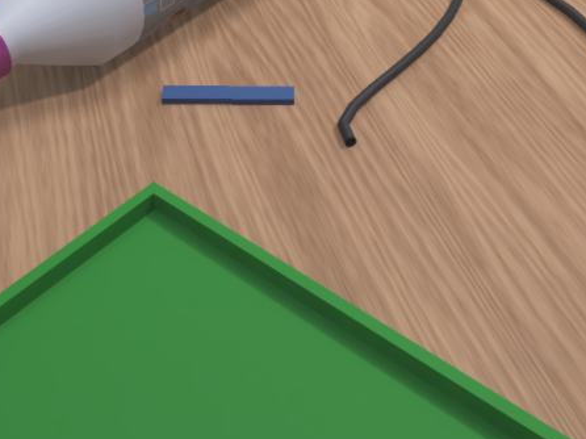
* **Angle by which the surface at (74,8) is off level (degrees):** 66
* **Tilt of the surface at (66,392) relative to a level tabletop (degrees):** 0
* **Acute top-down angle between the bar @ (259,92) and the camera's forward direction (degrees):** 86
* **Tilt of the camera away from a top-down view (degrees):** 45
